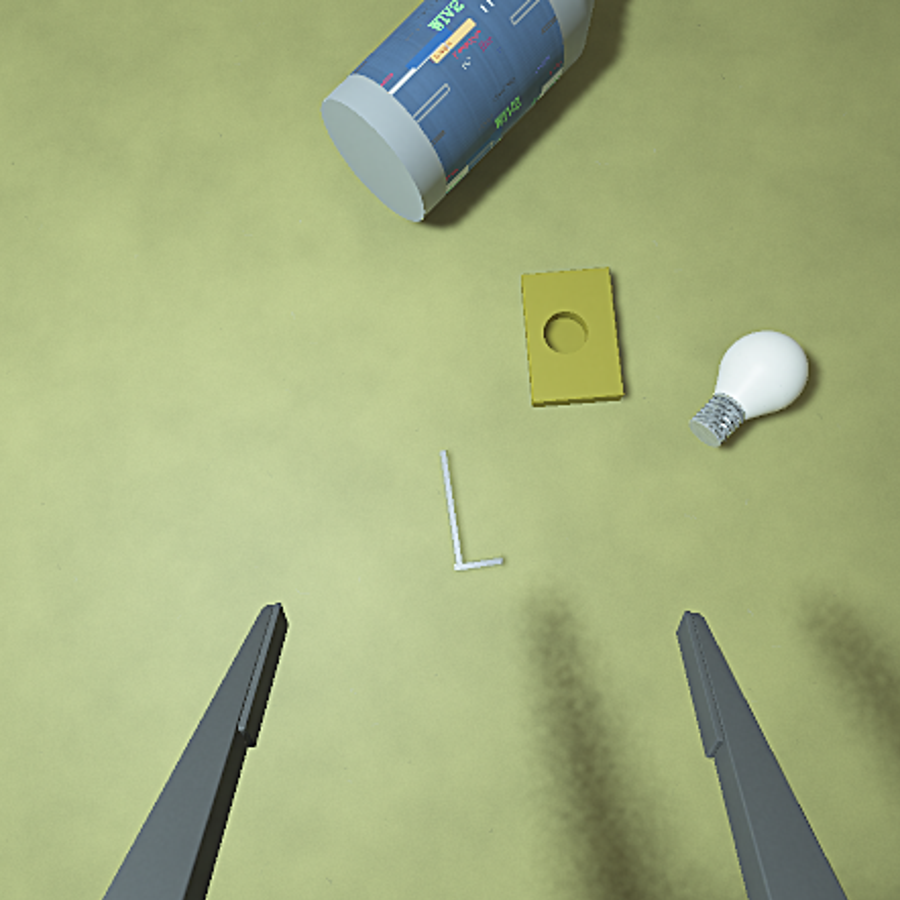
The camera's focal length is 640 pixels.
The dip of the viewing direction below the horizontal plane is 77°.
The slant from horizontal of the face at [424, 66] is 9°.
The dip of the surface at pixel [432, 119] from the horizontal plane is 40°.
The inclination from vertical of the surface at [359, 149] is 0°.
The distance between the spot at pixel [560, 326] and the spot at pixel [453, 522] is 4 in.
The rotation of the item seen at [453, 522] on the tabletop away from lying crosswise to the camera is 82°.
